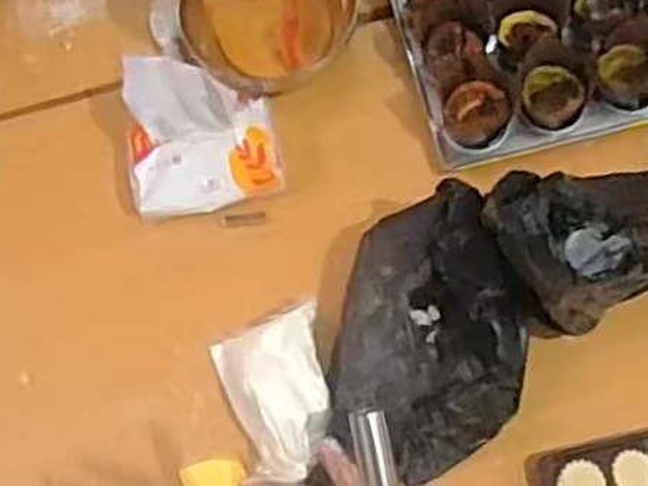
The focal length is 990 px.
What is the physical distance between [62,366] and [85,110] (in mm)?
263

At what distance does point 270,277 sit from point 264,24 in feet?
0.77

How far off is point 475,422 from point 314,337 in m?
0.15

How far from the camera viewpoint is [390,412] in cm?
80.2

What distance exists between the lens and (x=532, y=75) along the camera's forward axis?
0.92m

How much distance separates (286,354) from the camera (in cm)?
82.9

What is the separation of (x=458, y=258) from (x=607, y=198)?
0.560ft

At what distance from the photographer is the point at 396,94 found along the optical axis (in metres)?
0.96

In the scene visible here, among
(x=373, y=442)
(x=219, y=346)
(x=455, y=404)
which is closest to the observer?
(x=373, y=442)

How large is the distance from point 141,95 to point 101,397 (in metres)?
0.26

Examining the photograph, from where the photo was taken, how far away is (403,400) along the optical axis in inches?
31.58

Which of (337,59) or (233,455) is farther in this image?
(337,59)

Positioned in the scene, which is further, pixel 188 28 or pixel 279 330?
pixel 188 28

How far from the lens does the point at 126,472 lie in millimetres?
863

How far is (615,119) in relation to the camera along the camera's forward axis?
3.052 feet

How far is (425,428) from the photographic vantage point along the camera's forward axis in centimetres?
81.0

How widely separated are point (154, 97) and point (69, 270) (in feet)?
0.59

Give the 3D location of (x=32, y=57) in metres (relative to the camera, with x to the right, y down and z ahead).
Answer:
(-0.290, -0.188, 1.046)

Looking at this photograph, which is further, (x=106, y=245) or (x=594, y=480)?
(x=106, y=245)

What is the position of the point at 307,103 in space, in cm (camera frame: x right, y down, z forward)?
(-1.6, -13.6, 96.8)

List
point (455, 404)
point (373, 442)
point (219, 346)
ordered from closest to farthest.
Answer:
point (373, 442)
point (455, 404)
point (219, 346)

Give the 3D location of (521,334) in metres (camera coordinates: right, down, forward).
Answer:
(0.168, 0.078, 0.839)

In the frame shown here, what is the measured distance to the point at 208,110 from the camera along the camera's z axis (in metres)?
0.88
